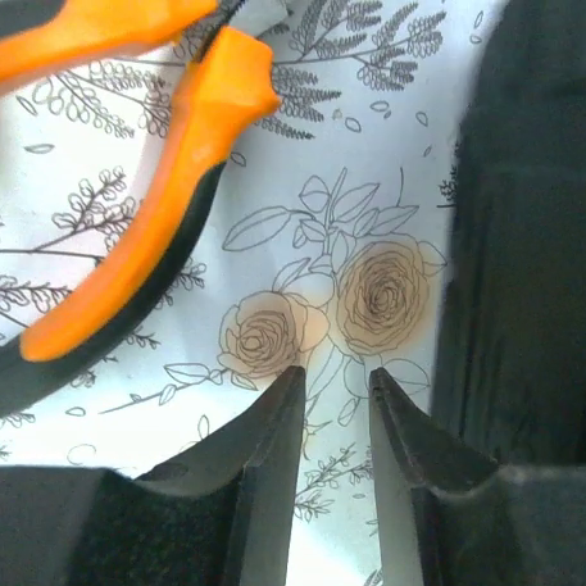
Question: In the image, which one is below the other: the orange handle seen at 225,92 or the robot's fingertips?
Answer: the robot's fingertips

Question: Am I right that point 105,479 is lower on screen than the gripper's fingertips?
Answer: yes

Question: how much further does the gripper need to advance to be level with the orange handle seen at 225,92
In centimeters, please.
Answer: 1.5 cm

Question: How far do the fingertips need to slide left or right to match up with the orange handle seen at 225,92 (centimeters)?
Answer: left by 2.0 cm

